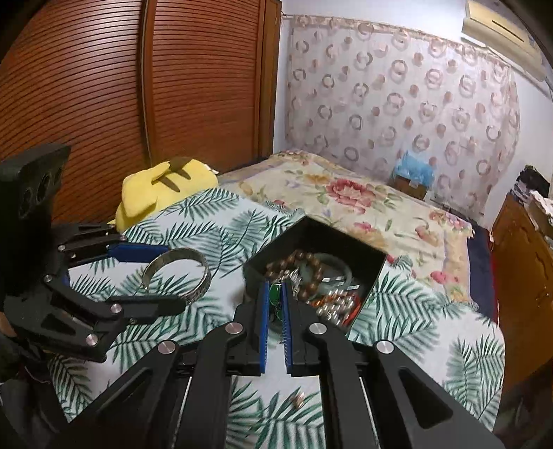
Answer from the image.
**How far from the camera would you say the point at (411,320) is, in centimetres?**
22.5 cm

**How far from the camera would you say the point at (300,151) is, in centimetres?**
144.8 cm

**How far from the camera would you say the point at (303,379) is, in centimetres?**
17.6 cm

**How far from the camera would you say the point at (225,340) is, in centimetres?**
7.0 cm

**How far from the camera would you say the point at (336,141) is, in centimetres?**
197.1 cm

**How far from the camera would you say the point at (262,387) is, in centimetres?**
16.8 cm

